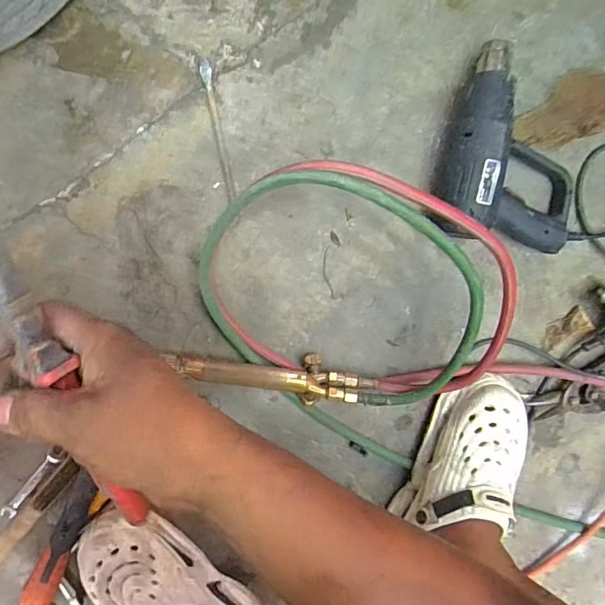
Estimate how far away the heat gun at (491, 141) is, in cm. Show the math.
Edge pixels: (502, 40), (502, 234)
Real size ≈ 23.4 cm
Apparent size = 234 − 40 = 194 px
Focal length ≈ 460 px
Depth = focal length × real size ÷ apparent size = 460 × 23.4 ÷ 194 = 55.5 cm
